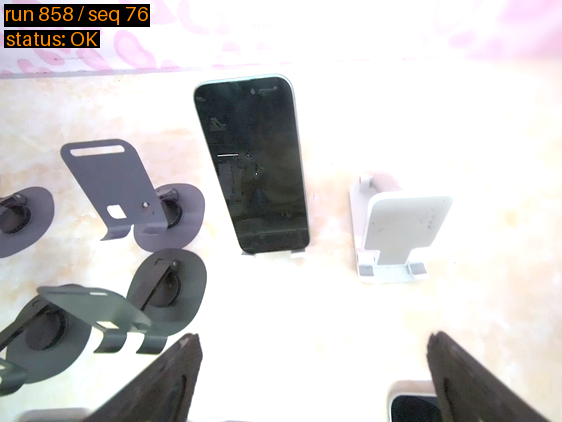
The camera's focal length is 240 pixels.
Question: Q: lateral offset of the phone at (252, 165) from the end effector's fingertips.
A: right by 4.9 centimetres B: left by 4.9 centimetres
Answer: B

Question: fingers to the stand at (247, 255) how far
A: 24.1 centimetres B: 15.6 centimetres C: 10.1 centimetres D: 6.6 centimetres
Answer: B

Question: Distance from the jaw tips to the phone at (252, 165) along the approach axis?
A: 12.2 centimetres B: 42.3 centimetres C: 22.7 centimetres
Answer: A

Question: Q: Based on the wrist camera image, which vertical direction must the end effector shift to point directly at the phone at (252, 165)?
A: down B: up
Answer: B

